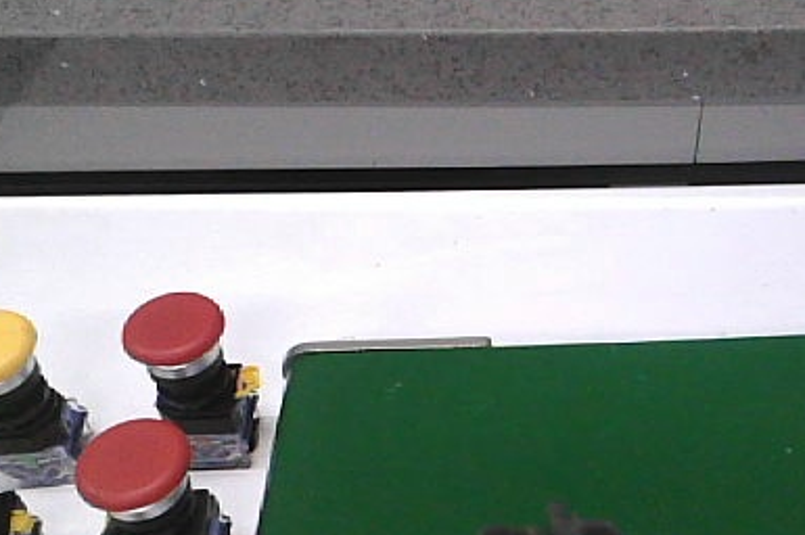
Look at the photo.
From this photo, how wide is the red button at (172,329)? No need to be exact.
~4 centimeters

